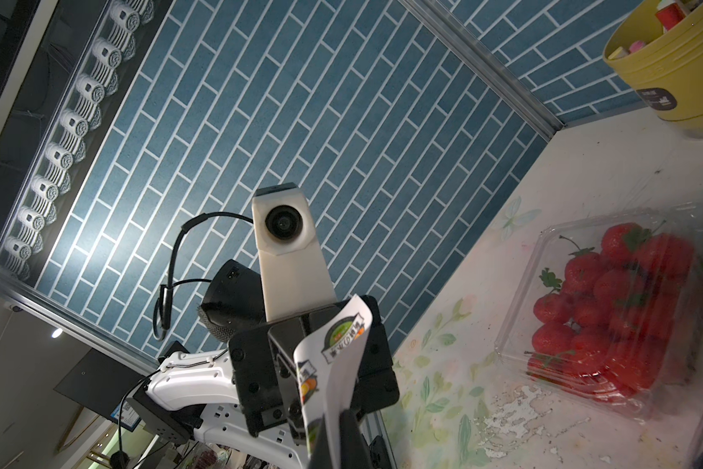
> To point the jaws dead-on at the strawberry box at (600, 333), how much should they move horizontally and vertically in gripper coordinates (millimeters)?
right: 275 millimetres, down: 105 millimetres
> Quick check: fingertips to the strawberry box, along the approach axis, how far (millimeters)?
~169 millimetres
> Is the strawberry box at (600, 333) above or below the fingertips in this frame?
above
